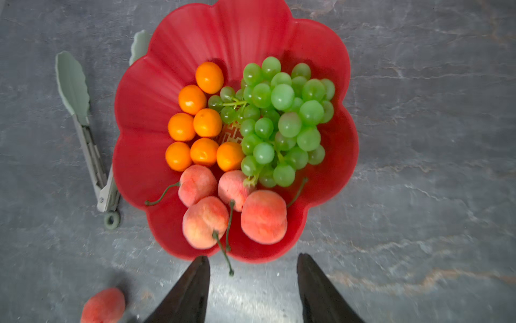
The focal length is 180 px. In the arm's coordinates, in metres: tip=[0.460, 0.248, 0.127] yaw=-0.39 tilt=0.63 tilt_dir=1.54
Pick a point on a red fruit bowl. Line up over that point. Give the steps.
Red fruit bowl: pixel (133, 112)
Where the gripper would land: (266, 235)
Offset right in the picture ≈ -0.159 m
Offset up in the picture ≈ 0.118 m
Picture right, in the arm's axes = (cos(yaw), sin(yaw)) = (cos(-0.39), sin(-0.39)) = (0.925, -0.380)
Picture up, in the arm's axes = (-sin(yaw), cos(yaw)) = (0.380, 0.925)
Move = offset right × picture right + offset up × picture up = -0.159 × (0.925, -0.380) + 0.118 × (0.380, 0.925) = (-0.102, 0.170) m
New position = tip + move = (0.460, 0.248) + (-0.102, 0.170) = (0.358, 0.418) m
Distance to move = √((-0.102)² + 0.170²) = 0.198 m
Lined up already (within 0.02 m)? 0.198 ≥ 0.02, so no
